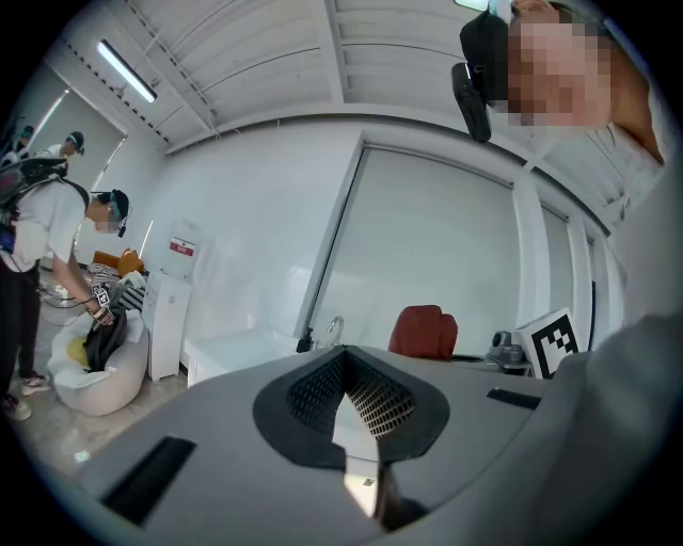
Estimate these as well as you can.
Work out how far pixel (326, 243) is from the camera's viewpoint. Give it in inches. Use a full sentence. Pixel (326, 243) lies at roughly 42.2 inches from the camera.
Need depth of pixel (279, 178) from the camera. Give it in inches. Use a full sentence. Pixel (279, 178) is at a depth of 46.1 inches.
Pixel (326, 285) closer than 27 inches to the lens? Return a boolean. false
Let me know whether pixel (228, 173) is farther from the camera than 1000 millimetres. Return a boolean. true
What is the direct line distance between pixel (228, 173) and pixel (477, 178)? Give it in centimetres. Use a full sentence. The vector from pixel (228, 173) to pixel (477, 178) has a length of 246.7 centimetres.
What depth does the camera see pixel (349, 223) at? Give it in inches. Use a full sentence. From the lens, pixel (349, 223) is about 46.4 inches away.
